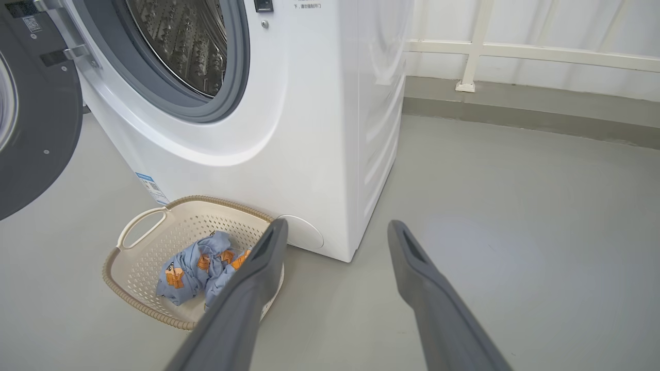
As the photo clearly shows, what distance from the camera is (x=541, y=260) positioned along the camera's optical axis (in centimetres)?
50.9

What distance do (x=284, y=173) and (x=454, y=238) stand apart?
1.321 ft

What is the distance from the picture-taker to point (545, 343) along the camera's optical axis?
397 mm

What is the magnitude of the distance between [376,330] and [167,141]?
524mm

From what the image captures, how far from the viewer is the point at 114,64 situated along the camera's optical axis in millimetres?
421

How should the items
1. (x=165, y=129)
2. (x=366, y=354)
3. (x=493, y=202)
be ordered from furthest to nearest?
(x=493, y=202) > (x=165, y=129) > (x=366, y=354)

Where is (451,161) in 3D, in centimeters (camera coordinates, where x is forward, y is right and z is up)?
(78.2, 36.9, 7.0)

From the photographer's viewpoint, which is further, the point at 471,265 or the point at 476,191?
the point at 476,191

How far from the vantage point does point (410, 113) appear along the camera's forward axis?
1014mm

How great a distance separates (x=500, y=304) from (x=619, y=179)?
0.580 m

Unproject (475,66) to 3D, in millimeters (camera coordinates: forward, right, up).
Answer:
(909, 515, 422)

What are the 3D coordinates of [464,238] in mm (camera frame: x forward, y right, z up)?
(565, 294, -119)

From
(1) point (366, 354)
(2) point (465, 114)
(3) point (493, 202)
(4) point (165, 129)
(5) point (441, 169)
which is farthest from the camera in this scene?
(2) point (465, 114)

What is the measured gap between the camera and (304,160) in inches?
14.82

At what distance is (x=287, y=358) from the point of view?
41.0cm

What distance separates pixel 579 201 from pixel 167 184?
1.001 meters

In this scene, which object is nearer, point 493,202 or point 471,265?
point 471,265

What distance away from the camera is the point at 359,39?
0.971 ft

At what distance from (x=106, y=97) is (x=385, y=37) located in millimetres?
520

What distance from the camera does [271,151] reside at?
39.1cm

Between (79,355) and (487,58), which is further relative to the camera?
(487,58)

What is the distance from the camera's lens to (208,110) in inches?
16.17

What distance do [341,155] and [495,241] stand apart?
0.432m
